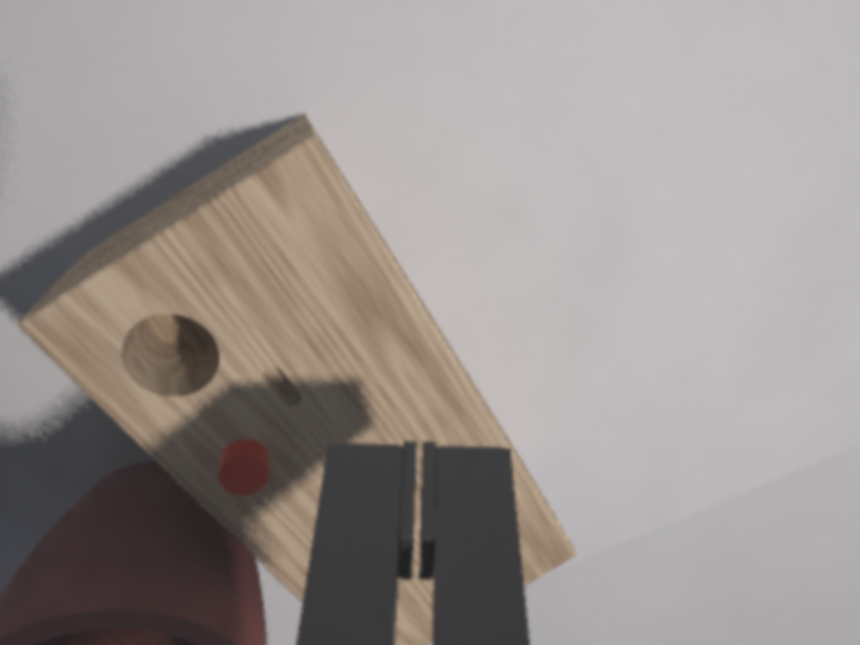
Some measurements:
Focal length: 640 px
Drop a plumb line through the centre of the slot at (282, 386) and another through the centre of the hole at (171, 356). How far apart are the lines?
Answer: 22 millimeters
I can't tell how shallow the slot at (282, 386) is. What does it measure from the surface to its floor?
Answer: 4 millimeters
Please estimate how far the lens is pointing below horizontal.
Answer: 65°
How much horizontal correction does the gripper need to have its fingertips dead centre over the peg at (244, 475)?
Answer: 37 millimeters
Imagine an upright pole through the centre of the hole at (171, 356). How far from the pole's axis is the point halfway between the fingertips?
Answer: 43 millimeters
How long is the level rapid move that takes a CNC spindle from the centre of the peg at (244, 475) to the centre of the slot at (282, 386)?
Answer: 19 millimeters
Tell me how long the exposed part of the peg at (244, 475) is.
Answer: 6 millimeters
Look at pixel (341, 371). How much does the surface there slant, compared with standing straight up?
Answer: 90°
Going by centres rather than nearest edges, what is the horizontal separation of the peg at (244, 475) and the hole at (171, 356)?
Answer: 28 millimeters
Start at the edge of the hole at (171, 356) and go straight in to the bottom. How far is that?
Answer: 25 millimeters
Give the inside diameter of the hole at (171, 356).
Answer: 18 millimeters
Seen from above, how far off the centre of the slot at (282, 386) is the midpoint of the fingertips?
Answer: 22 millimeters
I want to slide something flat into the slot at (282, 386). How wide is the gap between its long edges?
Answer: 4 millimeters
